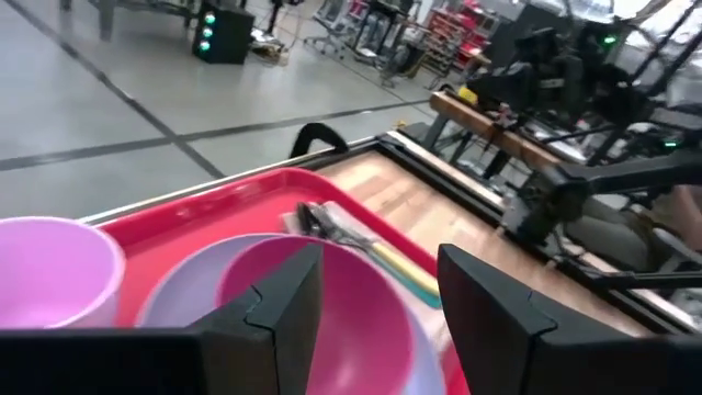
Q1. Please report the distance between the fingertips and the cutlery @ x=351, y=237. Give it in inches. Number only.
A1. 14.4

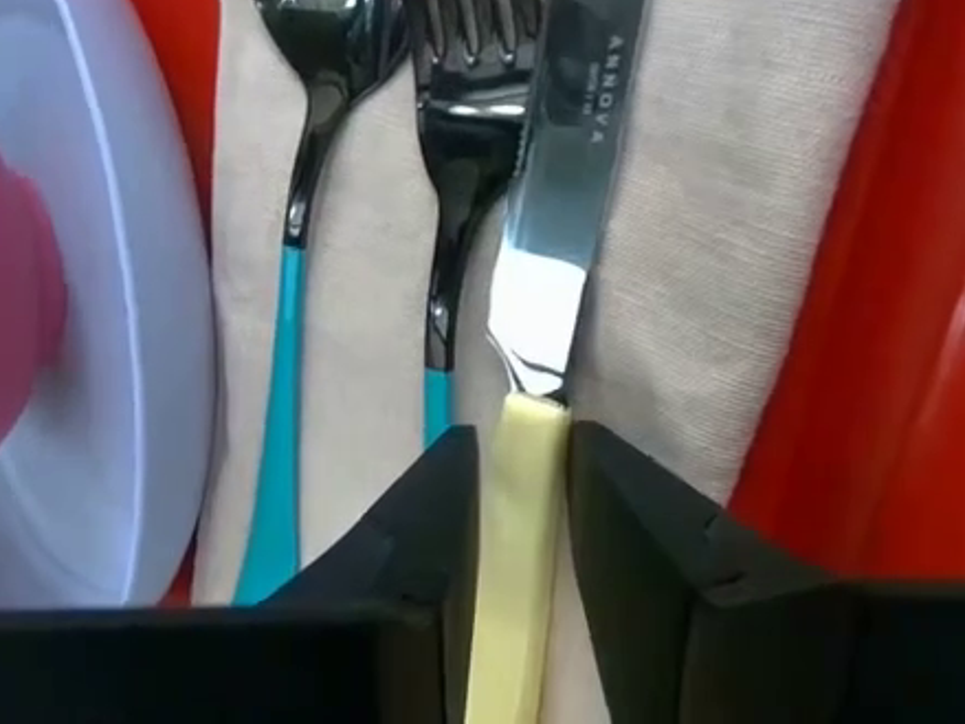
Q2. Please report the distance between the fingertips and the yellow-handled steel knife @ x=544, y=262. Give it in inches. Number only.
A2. 1.2

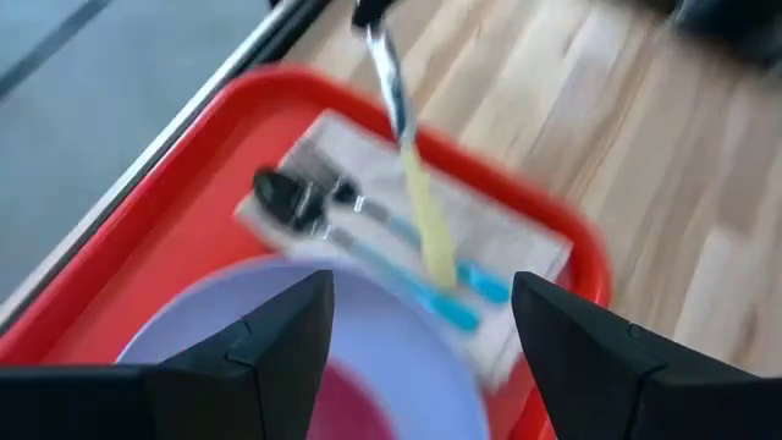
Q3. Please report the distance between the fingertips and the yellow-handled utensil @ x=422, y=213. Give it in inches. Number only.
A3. 7.3

